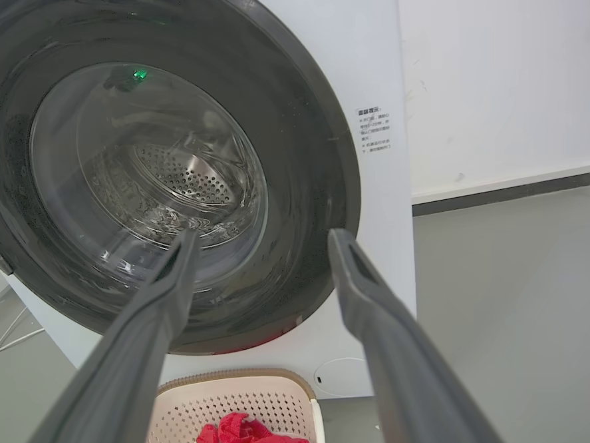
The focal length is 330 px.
Estimate the camera's range to the surface at x=338, y=346.
[A] 45 inches
[B] 10 inches
[C] 21 inches
[D] 98 inches
C

Need to know if the surface at x=176, y=275 is further from the camera than the surface at x=76, y=62.
[A] No
[B] Yes
A

Where along the depth axis is the surface at x=144, y=233, counting from the camera?
[A] 9 inches
[B] 38 inches
[C] 19 inches
[D] 5 inches
C

Tell me: the surface at x=382, y=45 or the surface at x=483, y=395, which is nearer the camera?
[A] the surface at x=382, y=45
[B] the surface at x=483, y=395
A

What's the distance between the surface at x=338, y=346 and the surface at x=144, y=233?
[A] 19 inches
[B] 27 inches
[C] 14 inches
[D] 10 inches
C

